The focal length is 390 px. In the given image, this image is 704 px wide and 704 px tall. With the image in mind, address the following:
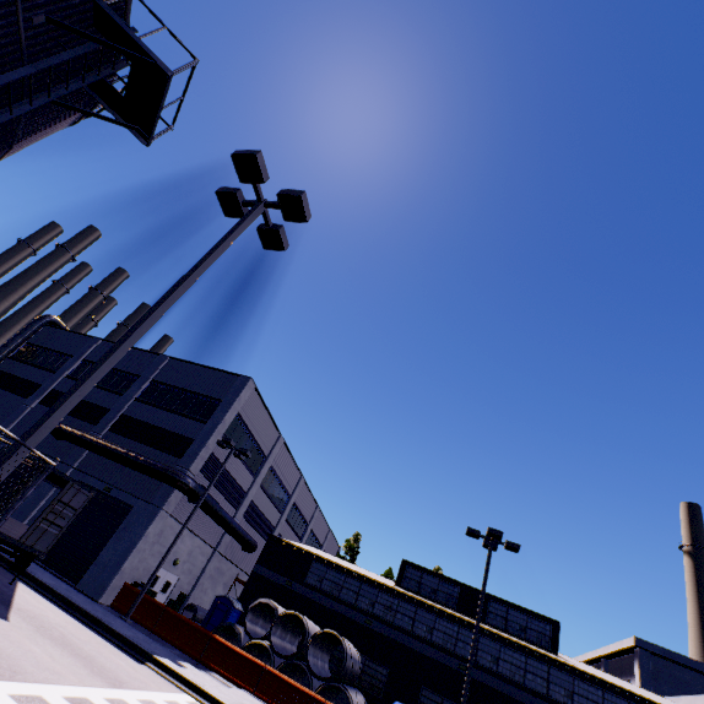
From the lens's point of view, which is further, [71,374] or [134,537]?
[71,374]

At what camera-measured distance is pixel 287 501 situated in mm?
37962

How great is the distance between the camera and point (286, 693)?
16408mm

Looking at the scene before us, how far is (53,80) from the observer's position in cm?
912

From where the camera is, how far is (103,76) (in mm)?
9795

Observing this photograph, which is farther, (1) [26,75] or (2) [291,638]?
(2) [291,638]

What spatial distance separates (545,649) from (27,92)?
1427 inches

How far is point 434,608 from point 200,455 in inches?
709

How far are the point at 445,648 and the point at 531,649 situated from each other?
194 inches

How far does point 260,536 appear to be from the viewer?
112ft

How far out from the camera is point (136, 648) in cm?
1392

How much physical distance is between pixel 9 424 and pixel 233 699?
26.6 metres

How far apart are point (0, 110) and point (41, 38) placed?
5.64ft

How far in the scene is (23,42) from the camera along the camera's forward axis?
7.69m

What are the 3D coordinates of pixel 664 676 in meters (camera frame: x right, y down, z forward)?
(28.85, 30.21, 37.18)

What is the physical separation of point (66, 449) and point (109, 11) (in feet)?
87.8

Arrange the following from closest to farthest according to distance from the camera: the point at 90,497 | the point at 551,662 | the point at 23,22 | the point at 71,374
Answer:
the point at 23,22 → the point at 90,497 → the point at 551,662 → the point at 71,374

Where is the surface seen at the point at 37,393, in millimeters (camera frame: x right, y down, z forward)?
(-25002, 3290, 29939)

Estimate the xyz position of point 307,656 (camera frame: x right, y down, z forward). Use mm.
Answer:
(-2219, 14708, 18531)

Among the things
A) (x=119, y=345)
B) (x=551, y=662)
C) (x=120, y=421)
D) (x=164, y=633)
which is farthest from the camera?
(x=120, y=421)

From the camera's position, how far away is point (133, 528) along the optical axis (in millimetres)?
21459

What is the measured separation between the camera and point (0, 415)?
1147 inches

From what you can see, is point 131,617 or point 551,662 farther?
point 551,662
